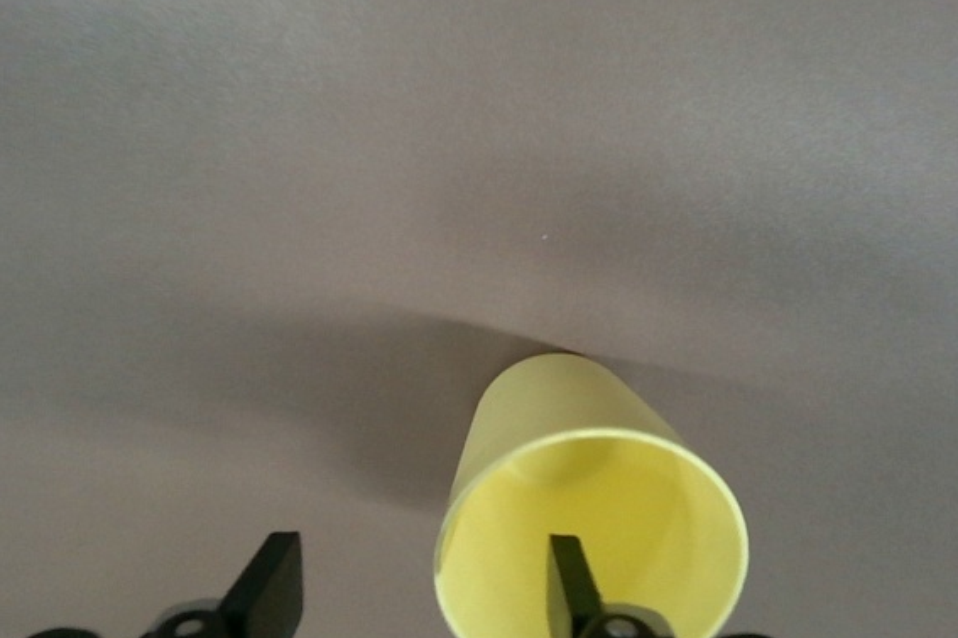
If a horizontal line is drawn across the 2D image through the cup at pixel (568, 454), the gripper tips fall below it.
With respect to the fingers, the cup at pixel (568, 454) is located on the right.
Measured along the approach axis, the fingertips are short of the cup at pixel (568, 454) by 0.077 m.
